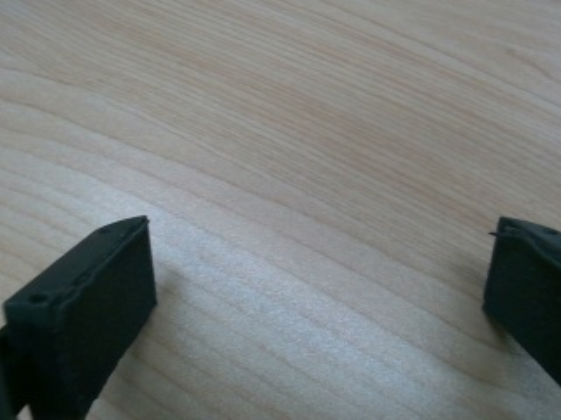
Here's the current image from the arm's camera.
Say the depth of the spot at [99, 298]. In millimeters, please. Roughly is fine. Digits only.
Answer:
65
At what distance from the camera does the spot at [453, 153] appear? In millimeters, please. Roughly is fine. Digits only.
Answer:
119
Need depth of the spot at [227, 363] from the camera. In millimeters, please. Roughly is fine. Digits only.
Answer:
93
